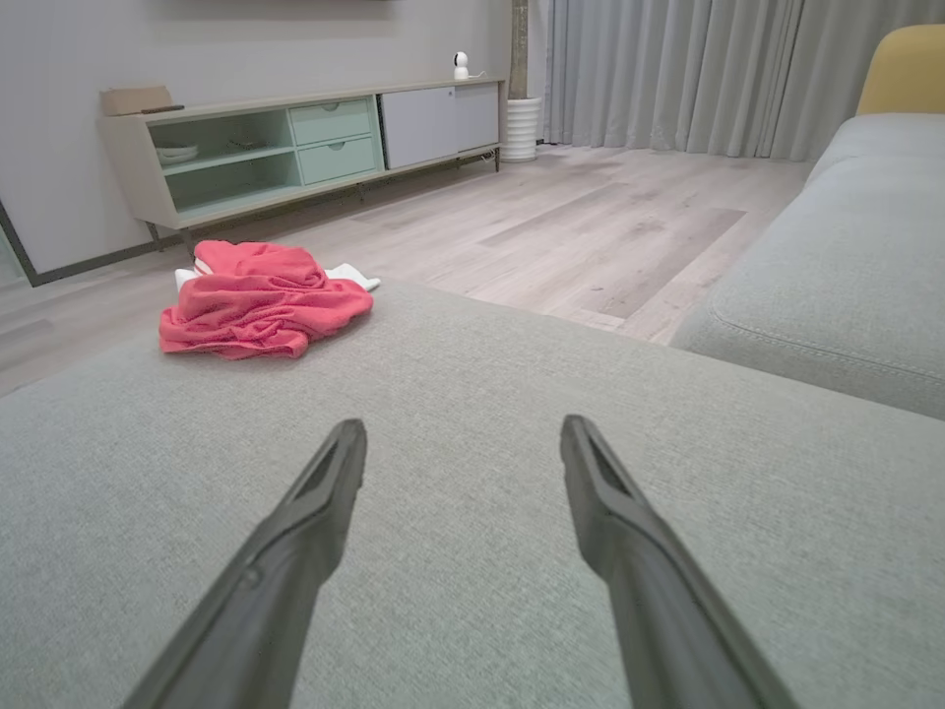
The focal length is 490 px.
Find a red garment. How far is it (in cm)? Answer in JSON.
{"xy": [260, 306], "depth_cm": 39.8}
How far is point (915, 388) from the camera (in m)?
0.405
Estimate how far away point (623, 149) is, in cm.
340.7
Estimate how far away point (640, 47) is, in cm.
310.3
